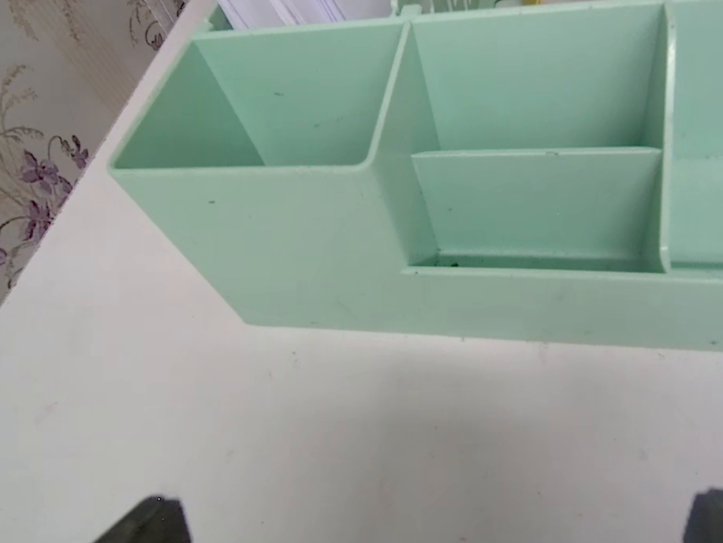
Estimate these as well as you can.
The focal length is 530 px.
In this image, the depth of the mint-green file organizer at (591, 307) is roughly 162 mm.
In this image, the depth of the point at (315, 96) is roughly 198 mm.
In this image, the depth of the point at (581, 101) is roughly 169 mm.
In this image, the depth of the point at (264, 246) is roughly 176 mm.
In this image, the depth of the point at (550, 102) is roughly 173 mm.
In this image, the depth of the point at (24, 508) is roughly 224 mm.
